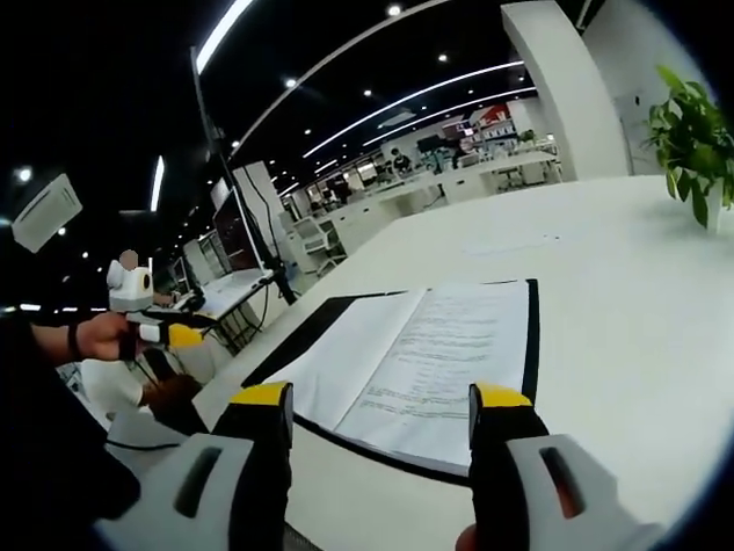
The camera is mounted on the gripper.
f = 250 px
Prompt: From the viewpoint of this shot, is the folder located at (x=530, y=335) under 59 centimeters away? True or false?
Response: True.

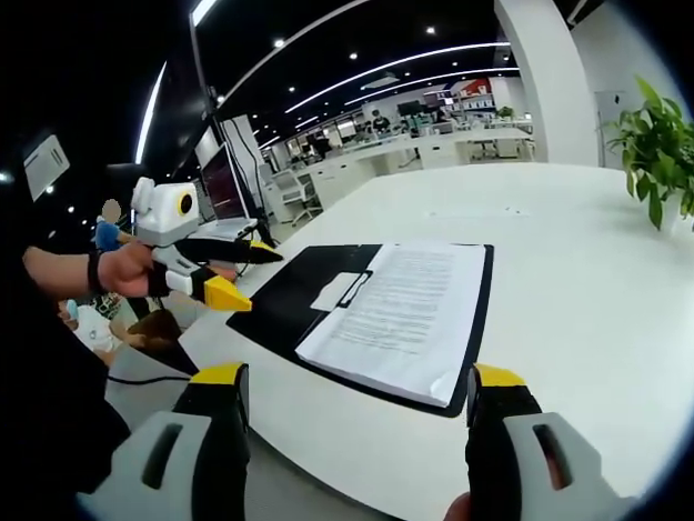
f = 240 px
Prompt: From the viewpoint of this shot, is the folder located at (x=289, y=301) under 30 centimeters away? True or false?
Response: False.

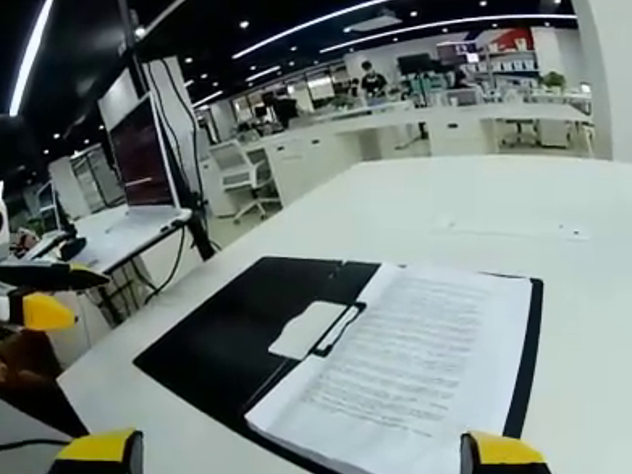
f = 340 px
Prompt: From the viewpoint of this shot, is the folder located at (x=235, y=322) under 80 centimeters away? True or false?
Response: True.

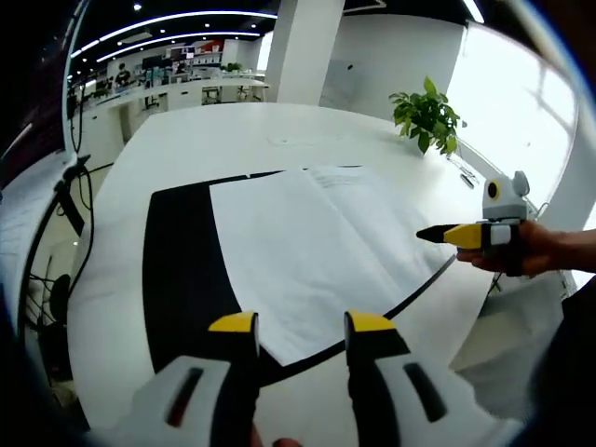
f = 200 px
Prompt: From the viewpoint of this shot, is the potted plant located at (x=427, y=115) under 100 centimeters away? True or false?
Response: True.

